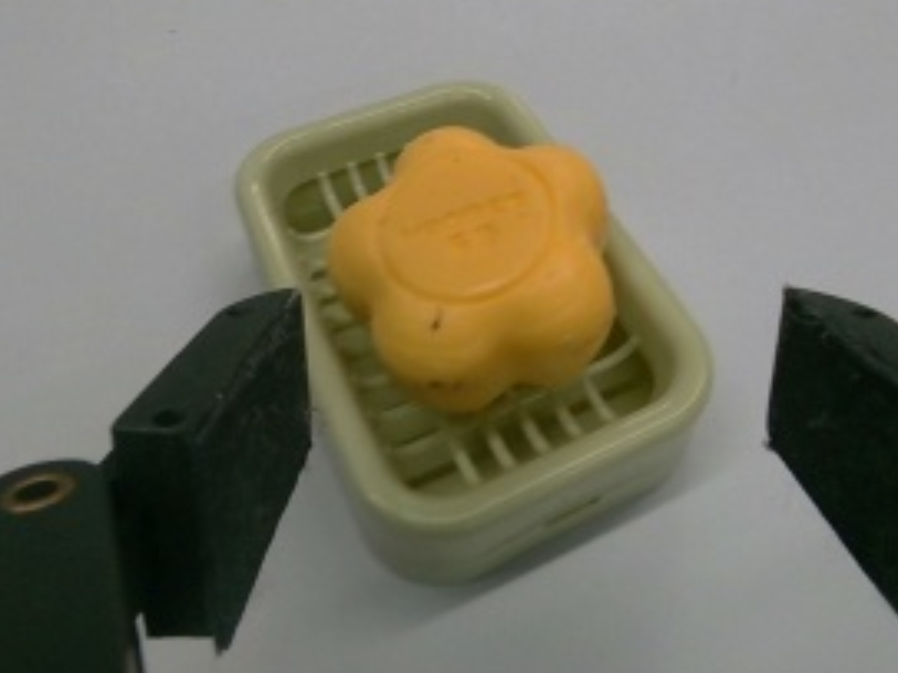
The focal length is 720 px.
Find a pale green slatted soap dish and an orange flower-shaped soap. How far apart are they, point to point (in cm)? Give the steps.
Pale green slatted soap dish: pixel (664, 396), depth: about 15.5 cm
Orange flower-shaped soap: pixel (475, 263), depth: about 14.5 cm
Difference in the image plane: about 5.0 cm
Depth difference = 15.5 - 14.5 = 1.0 cm
Total distance = sqrt(difference in the image plane^2 + depth difference^2) = sqrt(5.0^2 + 1.0^2) = 5.1 cm
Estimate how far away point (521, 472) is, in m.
0.145
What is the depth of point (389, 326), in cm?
14.5
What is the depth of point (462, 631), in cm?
15.6
